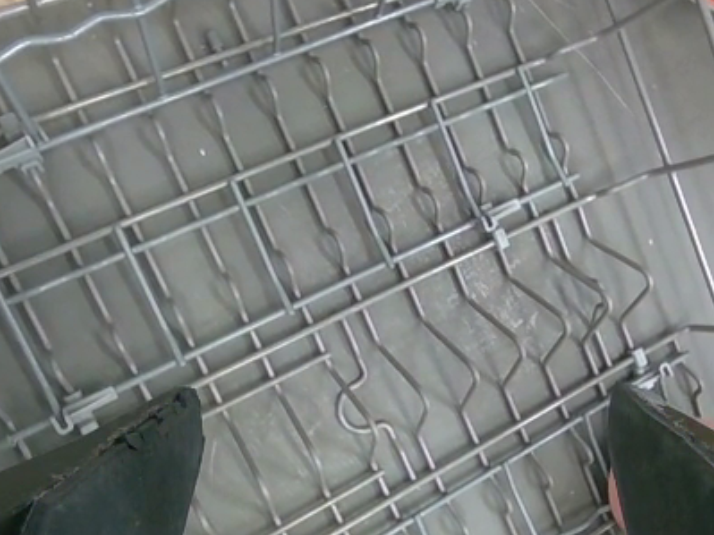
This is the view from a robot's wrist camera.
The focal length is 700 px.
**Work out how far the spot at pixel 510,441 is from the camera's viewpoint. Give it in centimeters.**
39.2 cm

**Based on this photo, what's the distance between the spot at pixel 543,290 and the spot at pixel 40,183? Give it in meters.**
0.268 m

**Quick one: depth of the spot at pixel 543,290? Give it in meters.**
0.402 m

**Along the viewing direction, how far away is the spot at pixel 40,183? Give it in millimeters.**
331 mm

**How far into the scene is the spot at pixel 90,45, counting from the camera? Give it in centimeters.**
34.1 cm

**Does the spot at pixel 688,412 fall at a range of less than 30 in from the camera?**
yes

